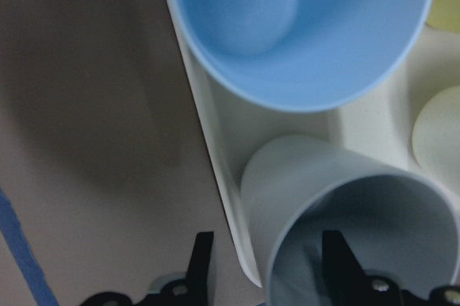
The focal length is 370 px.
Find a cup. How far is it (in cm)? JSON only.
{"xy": [317, 182], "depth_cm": 14.0}
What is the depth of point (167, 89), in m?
0.190
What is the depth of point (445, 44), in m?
0.213
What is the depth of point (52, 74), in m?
0.177
